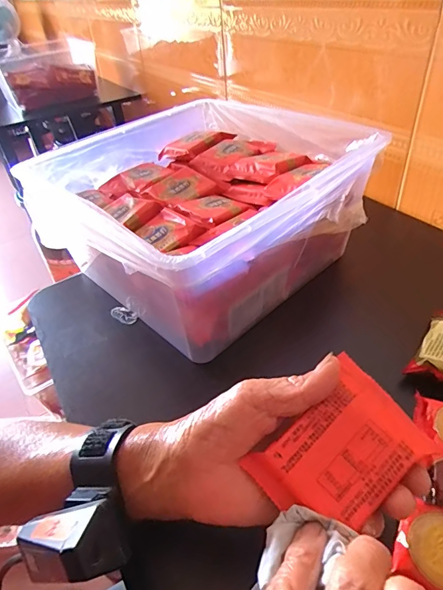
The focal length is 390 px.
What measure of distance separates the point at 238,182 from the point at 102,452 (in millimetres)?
321

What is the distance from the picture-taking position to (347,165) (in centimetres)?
35.5

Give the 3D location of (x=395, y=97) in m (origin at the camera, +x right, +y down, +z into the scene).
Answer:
(0.223, -0.253, 0.498)

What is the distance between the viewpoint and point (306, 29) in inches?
22.28

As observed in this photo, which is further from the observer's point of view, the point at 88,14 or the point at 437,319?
the point at 88,14

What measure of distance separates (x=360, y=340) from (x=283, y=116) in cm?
33.4

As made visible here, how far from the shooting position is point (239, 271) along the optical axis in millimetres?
326

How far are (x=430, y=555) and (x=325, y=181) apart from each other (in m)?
0.273

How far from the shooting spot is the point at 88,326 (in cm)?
43.0

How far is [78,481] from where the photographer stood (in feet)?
0.821

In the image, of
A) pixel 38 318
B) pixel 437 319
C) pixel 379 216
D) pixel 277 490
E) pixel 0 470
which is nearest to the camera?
pixel 277 490

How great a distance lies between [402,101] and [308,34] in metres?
0.188

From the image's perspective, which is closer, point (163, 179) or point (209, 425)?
point (209, 425)

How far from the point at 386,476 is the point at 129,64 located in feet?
4.708

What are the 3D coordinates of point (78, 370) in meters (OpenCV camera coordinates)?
(-0.141, 0.074, 0.387)

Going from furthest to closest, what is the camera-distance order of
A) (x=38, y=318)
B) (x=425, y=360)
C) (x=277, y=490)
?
(x=38, y=318)
(x=425, y=360)
(x=277, y=490)

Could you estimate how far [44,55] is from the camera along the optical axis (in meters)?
1.074

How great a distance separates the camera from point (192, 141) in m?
0.518

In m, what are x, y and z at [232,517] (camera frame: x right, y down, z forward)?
(0.006, 0.124, 0.224)

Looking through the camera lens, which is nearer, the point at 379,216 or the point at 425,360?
the point at 425,360

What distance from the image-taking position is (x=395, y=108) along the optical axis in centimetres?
50.3

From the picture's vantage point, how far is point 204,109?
558 mm

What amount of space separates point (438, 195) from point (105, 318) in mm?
441
